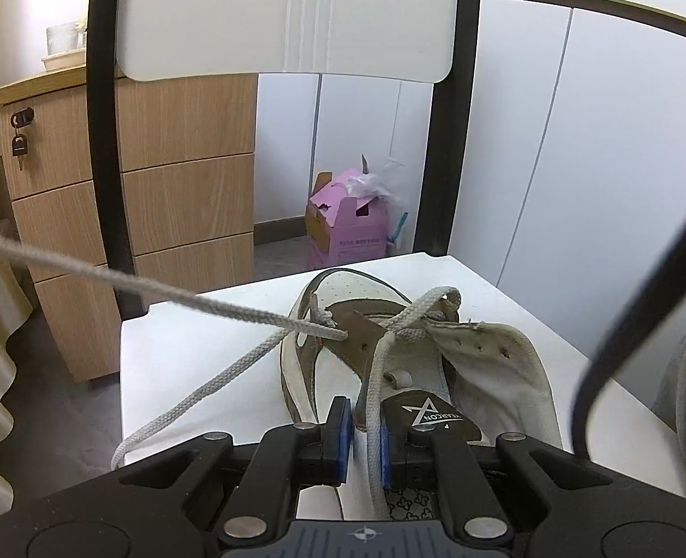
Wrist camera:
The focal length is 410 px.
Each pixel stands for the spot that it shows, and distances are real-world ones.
(1) How far is it from point (201, 476) over to point (388, 263)? Answer in a sentence.
Solution: Measured point to point, point (201, 476) and point (388, 263) are 0.361 metres apart.
(2) From the camera's point of view, which is nearer: point (552, 81) or point (685, 207)? Answer in a sentence.
Solution: Looking at point (552, 81) and point (685, 207), what sits nearer the lens is point (685, 207).
(3) Find the distance between point (452, 76) and the camera. Tell me briefly.
Solution: The range from the camera to point (452, 76) is 0.363 metres.
(4) Guess how far point (201, 476) is from the lens. Tell me briefly.
Solution: The distance from the camera to point (201, 476) is 0.071 metres.
(5) If I drew a straight line from point (552, 81) to point (574, 358), how long would it be? Answer in a sentence.
Solution: A string stretched from point (552, 81) to point (574, 358) would measure 0.411 metres.
(6) In the actual world, point (222, 469) is how far from point (685, 207)? Tell me briefly.
Solution: The straight-line distance between point (222, 469) and point (685, 207) is 0.534 metres.
(7) Does point (574, 358) appear closer to the camera than point (388, 263) in this picture?
Solution: Yes.
(8) Report the depth value at point (222, 469). Tell me briefly.
Solution: The distance from the camera to point (222, 469) is 0.082 metres.
